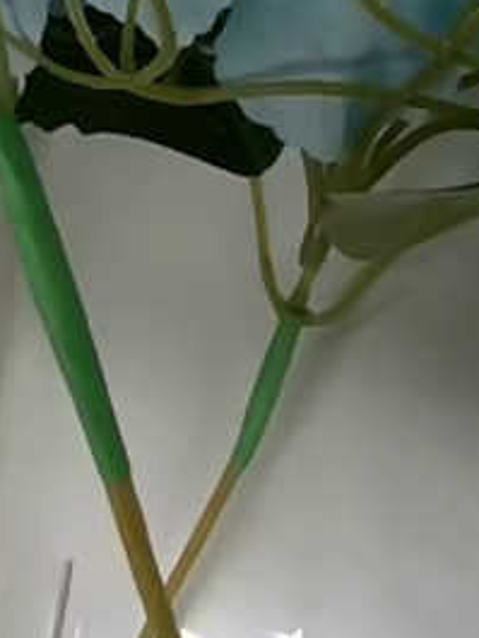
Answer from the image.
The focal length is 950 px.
Which of the spot at pixel <420, 167> or the spot at pixel <126, 294> is the shorter distance from the camera?
A) the spot at pixel <126, 294>
B) the spot at pixel <420, 167>
B

What's the distance to the spot at pixel <203, 415> from the camera position?
A) 7.6 inches
B) 1.5 inches
C) 2.6 inches
D) 4.4 inches
A

i need the depth for the spot at pixel <306, 605>
A) 3.5 inches
B) 7.3 inches
C) 32.0 inches
D) 15.3 inches
B

Depth estimate for the spot at pixel <282, 374>, please.
A) 7.2 inches
B) 14.0 inches
C) 3.7 inches
A

Find the distance between the spot at pixel <427, 343> and the camera.
A) 3.3 inches
B) 0.8 inches
C) 6.8 inches
D) 1.6 inches
C

Say the depth of the spot at pixel <167, 562>.
A) 7.8 inches
B) 56.3 inches
C) 29.1 inches
D) 15.1 inches
A

